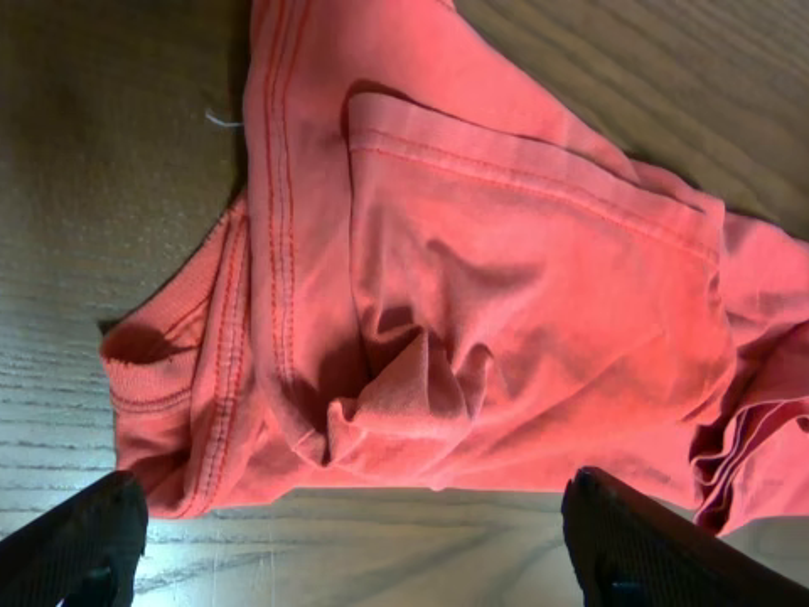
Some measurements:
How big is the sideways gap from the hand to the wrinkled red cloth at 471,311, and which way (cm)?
4.2 right

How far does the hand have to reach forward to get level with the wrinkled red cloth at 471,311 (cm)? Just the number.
10.7

